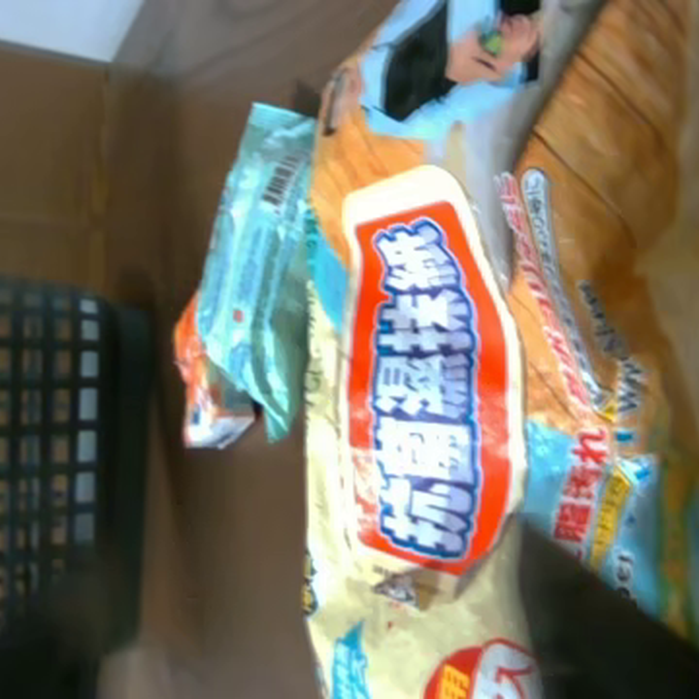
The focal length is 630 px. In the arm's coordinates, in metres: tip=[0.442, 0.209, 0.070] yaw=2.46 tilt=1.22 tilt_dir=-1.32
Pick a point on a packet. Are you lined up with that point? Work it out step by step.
Packet: at (521, 200)
Where the gripper would land if lowered vertically: (641, 548)
Gap right in the image ≈ 0.018 m, after correcting for the viewing angle (in raw pixels, the point is left of the landing spot)
Gap up in the image ≈ 0.059 m
Image right, in the arm's axes = (cos(yaw), sin(yaw)) = (cos(2.46), sin(2.46)) = (-0.777, 0.630)
Image up, in the arm's axes = (-sin(yaw), cos(yaw)) = (-0.630, -0.777)
Move = gap right · image right + gap up · image up = 0.018 · (-0.777, 0.630) + 0.059 · (-0.630, -0.777) = (-0.051, -0.035) m
Target = tip + move = (0.442, 0.209) + (-0.051, -0.035) = (0.391, 0.174) m
Length of the move = √((-0.051)² + (-0.035)²) = 0.062 m
Lined up (within 0.02 m)? 0.062 ≥ 0.02, so no
